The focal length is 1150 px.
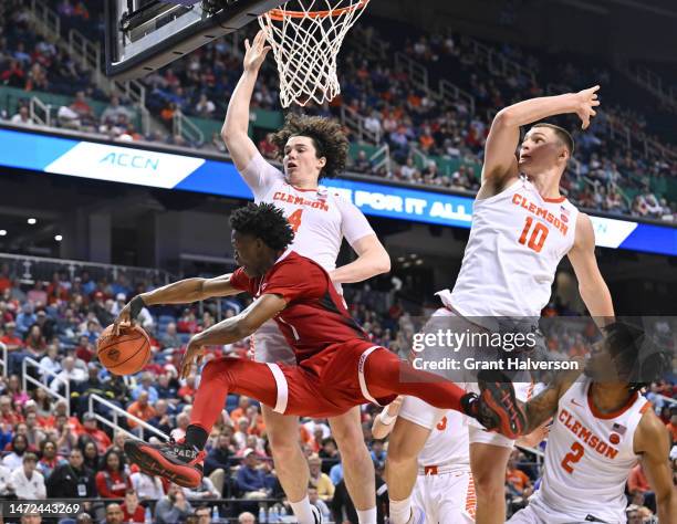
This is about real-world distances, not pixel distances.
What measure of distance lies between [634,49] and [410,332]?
55.6 ft

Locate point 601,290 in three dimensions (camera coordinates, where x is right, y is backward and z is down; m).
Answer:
(1.38, -6.07, 0.15)

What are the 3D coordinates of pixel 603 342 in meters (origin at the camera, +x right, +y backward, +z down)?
(1.29, -5.62, 0.39)

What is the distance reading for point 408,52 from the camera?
29.0m

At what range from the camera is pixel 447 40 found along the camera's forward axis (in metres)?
30.5

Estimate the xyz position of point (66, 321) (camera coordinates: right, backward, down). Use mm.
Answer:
(-3914, -16609, 853)

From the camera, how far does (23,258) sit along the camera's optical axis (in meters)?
18.0

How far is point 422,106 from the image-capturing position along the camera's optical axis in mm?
26625

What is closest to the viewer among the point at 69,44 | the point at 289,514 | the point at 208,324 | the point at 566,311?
the point at 289,514

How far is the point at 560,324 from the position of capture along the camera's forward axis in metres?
23.3

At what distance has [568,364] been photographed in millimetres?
6449

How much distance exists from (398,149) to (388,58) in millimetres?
5360

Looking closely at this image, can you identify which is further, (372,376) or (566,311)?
(566,311)

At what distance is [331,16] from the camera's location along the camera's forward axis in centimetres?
898

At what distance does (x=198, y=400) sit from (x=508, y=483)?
28.8ft

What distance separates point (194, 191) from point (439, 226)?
5237mm

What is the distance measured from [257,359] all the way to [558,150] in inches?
79.0

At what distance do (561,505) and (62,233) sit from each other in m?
18.7

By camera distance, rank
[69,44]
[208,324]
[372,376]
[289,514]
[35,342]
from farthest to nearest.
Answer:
[69,44] → [208,324] → [35,342] → [289,514] → [372,376]

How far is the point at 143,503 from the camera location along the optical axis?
1138cm

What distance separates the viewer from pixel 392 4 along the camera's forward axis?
99.2 ft

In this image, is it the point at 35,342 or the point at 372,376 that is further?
the point at 35,342

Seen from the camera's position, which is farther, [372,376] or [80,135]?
[80,135]
